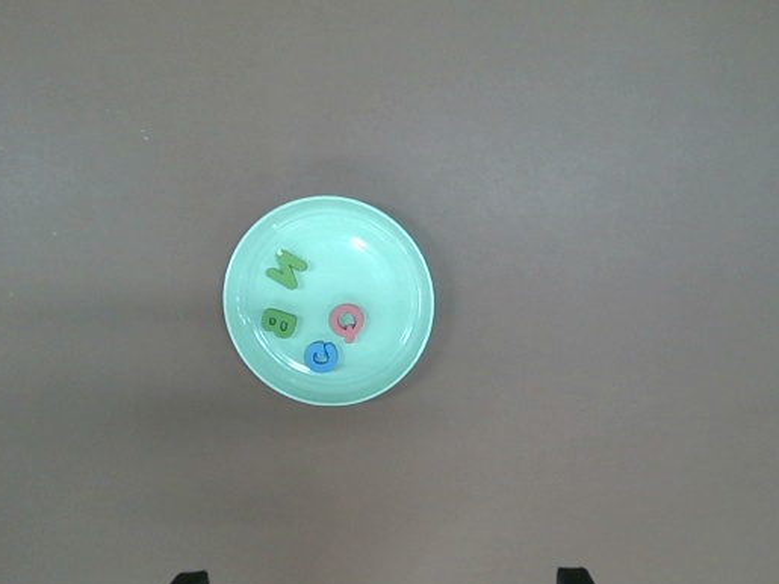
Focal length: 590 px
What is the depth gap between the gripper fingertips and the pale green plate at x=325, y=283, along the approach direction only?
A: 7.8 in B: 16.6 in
B
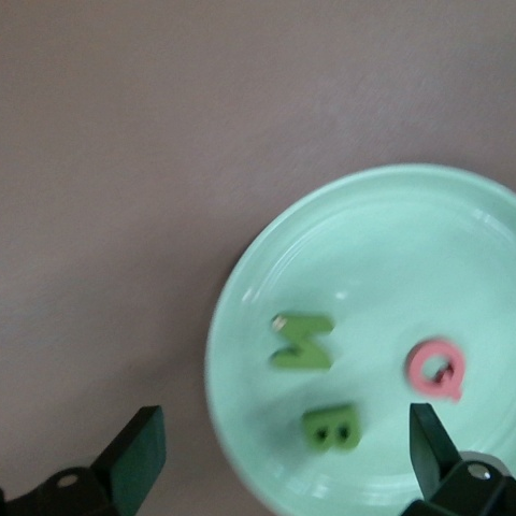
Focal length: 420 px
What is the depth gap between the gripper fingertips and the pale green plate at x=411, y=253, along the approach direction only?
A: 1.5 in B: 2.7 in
B
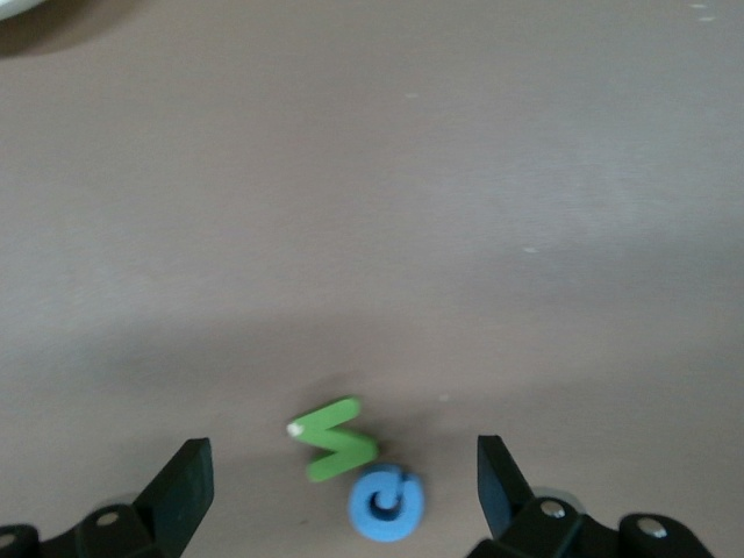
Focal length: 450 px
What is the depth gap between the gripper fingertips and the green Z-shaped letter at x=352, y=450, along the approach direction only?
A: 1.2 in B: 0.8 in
A
